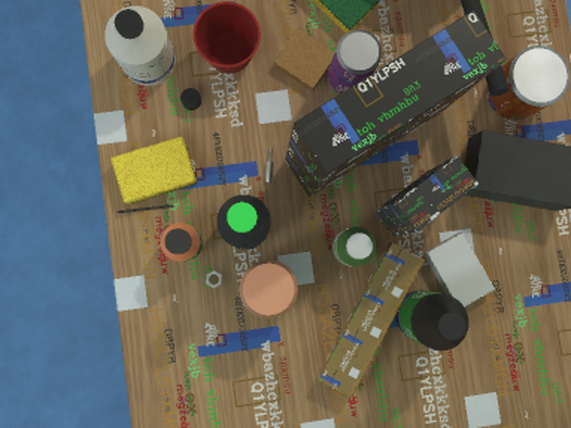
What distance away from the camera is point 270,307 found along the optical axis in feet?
3.16

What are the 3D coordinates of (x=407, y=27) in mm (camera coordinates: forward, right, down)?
(1109, 162, -246)

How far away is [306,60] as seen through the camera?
1.08 m

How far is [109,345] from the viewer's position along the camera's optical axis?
1688 millimetres

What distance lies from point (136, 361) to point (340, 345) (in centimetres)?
25.5

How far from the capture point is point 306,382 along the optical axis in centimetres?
108.0

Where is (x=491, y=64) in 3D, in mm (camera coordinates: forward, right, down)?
(802, 197, -143)

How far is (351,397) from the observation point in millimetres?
1044

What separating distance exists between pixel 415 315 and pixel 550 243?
0.25 metres

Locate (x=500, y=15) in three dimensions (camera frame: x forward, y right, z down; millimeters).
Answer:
(1113, 287, -265)

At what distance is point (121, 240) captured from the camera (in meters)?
1.08

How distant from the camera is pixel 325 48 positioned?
1.08m

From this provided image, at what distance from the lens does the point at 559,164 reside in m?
1.03

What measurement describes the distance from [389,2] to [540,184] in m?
0.31

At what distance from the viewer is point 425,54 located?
801 mm
